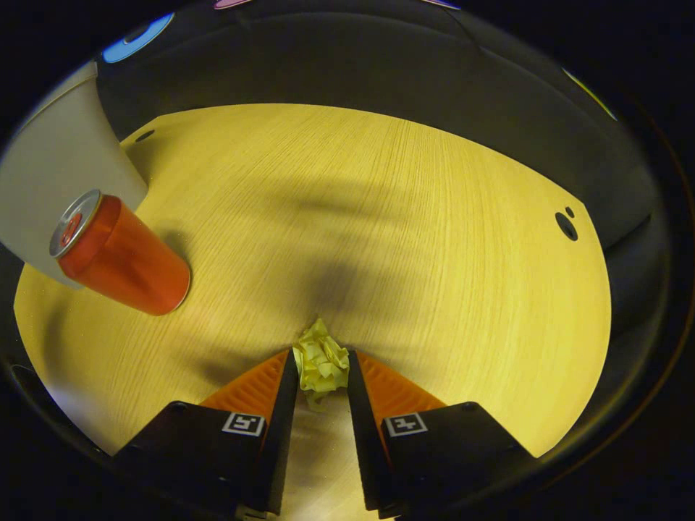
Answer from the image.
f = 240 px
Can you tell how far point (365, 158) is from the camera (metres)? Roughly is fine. 0.24m.
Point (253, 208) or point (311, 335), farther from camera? Point (253, 208).
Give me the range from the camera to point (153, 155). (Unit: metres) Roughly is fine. 0.24m.
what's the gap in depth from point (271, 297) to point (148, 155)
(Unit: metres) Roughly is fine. 0.08m.
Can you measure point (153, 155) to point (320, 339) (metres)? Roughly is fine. 0.41m.
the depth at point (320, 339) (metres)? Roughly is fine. 0.14m.
